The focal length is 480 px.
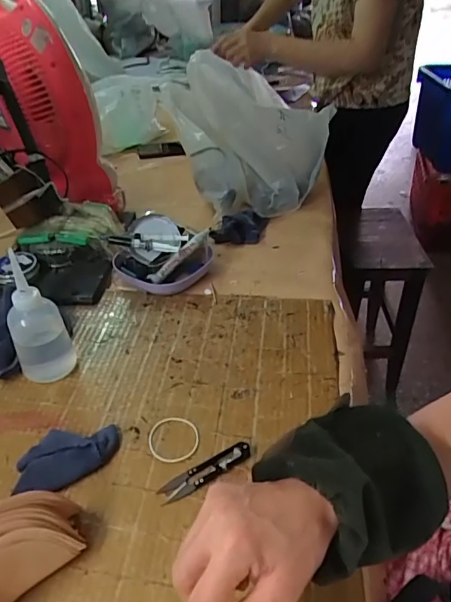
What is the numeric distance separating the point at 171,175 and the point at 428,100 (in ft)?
4.95

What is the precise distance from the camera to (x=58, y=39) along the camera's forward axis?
82.9 centimetres

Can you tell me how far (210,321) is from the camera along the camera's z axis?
66.9 cm

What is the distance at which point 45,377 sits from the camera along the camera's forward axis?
59.2cm

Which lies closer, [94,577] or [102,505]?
[94,577]

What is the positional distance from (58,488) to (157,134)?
1.06m

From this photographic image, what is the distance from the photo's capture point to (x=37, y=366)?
590 mm

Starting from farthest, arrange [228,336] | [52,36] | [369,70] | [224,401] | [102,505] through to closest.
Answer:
1. [369,70]
2. [52,36]
3. [228,336]
4. [224,401]
5. [102,505]

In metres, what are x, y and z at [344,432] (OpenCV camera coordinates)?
(0.099, 0.109, 0.394)

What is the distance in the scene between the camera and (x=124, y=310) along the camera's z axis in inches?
27.08

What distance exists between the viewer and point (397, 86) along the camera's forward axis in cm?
127.0

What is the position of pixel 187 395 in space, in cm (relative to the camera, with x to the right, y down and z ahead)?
(-4.6, 11.3, 57.0)

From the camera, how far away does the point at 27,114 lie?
2.725 feet

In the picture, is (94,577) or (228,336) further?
(228,336)

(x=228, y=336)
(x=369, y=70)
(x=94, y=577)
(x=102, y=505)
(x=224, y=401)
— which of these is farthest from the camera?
(x=369, y=70)

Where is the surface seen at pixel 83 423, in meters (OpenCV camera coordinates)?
(-0.160, 0.139, 0.539)

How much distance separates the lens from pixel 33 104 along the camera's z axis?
2.715 feet

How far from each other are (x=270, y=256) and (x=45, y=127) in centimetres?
47.2

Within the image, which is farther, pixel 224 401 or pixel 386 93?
pixel 386 93

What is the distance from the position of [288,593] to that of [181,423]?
269 millimetres

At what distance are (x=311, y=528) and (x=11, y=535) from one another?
0.24m

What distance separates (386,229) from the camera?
4.588 feet

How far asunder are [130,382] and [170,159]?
751mm
